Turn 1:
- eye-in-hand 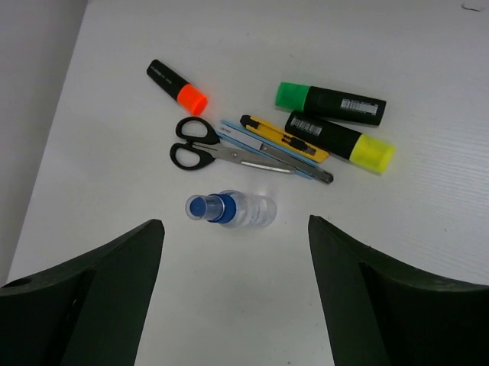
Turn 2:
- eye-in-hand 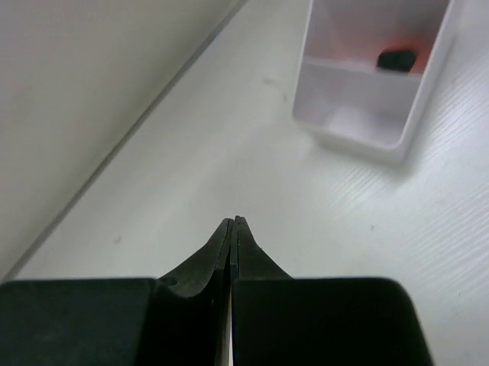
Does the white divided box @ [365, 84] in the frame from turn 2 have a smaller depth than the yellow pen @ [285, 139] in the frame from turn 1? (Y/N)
Y

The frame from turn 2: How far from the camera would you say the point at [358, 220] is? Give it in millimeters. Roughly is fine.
296

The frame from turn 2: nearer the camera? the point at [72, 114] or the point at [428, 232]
point at [428, 232]

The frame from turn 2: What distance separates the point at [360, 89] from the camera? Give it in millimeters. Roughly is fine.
252

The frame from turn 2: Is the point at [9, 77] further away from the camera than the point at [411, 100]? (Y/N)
Y

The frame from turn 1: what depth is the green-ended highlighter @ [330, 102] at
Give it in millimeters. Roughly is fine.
286

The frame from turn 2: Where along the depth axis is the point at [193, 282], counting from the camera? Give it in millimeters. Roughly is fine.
74

